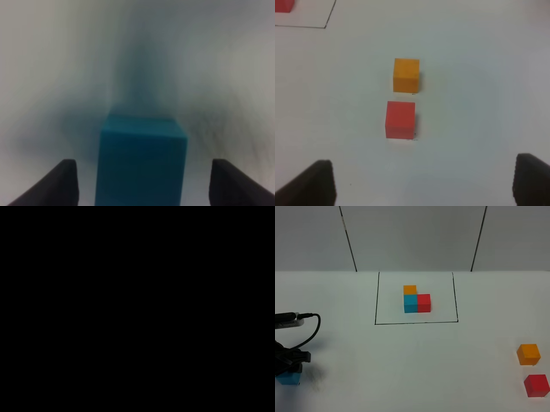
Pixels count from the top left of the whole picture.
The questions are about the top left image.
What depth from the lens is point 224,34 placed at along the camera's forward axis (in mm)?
107

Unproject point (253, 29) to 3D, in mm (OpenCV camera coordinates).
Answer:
(58, -36, 105)

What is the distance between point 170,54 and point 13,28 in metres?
0.08

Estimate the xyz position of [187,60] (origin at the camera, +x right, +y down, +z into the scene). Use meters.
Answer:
(0.026, -0.022, 0.109)

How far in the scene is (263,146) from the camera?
11.5 centimetres

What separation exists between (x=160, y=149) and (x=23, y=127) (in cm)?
7.4

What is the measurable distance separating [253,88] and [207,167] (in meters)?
0.05

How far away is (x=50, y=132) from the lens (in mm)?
115

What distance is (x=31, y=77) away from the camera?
0.11 metres

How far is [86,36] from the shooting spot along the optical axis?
108 mm

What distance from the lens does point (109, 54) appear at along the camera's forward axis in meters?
0.11

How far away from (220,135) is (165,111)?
0.104 feet

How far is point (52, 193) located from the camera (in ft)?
0.25

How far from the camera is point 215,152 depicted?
11.7 centimetres
